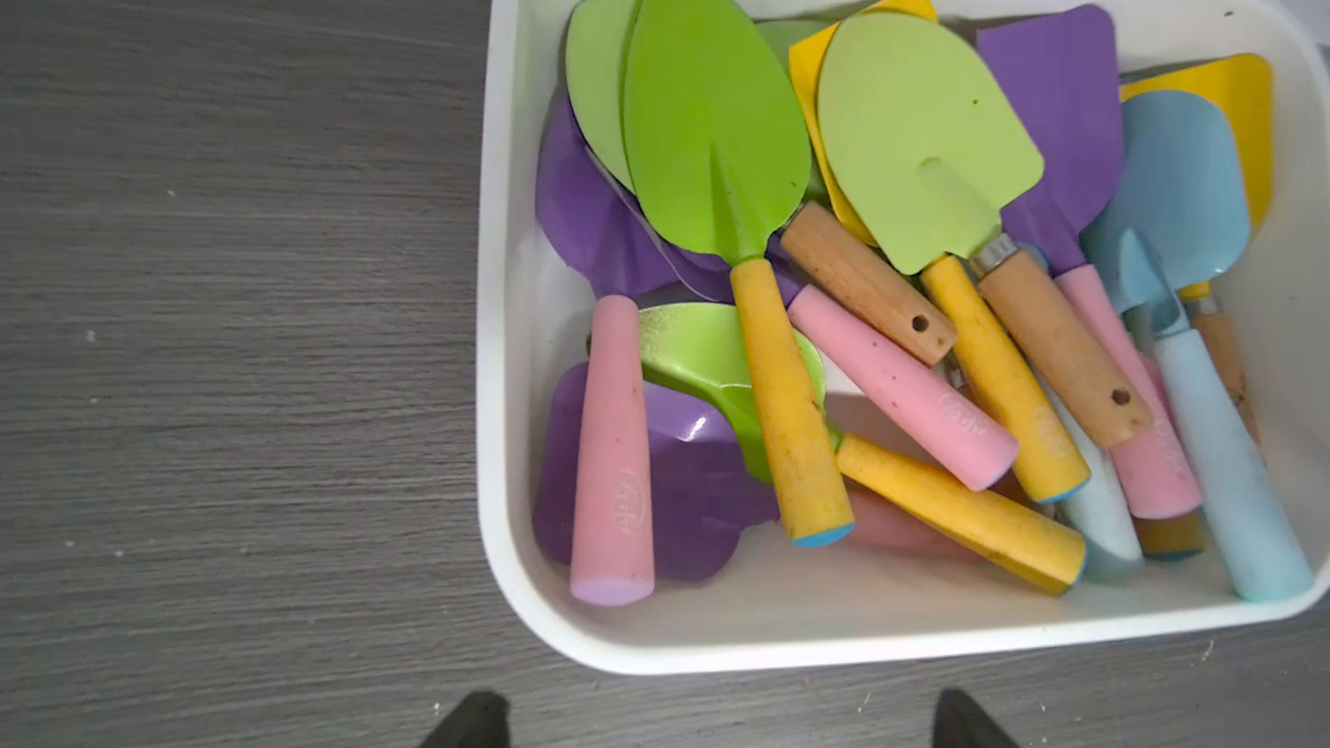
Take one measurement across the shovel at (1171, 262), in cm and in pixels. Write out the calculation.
Physical span ≈ 18.2 cm
Opposite edges: (1142, 95), (1226, 568)
Span in the image = sqrt((1226 - 1142)^2 + (568 - 95)^2) = 480 px
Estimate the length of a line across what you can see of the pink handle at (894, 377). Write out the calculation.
Physical span ≈ 9.6 cm
Opposite edges: (799, 294), (1003, 473)
Span in the image = sqrt((1003 - 799)^2 + (473 - 294)^2) = 271 px
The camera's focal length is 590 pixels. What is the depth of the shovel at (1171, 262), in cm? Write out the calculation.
Distance from the camera = focal length * physical span / span in the image = 590 * 18.2 / 480 = 22.4 cm
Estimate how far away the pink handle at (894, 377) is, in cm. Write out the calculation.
Distance from the camera = focal length * physical span / span in the image = 590 * 9.6 / 271 = 20.9 cm
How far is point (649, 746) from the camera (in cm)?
24.4
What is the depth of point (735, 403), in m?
0.234
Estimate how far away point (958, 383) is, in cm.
23.4
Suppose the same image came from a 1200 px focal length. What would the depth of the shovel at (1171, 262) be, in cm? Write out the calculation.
Distance from the camera = focal length * physical span / span in the image = 1200 * 18.2 / 480 = 45.5 cm
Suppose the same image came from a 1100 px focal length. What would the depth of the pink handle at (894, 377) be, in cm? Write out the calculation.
Distance from the camera = focal length * physical span / span in the image = 1100 * 9.6 / 271 = 39.0 cm
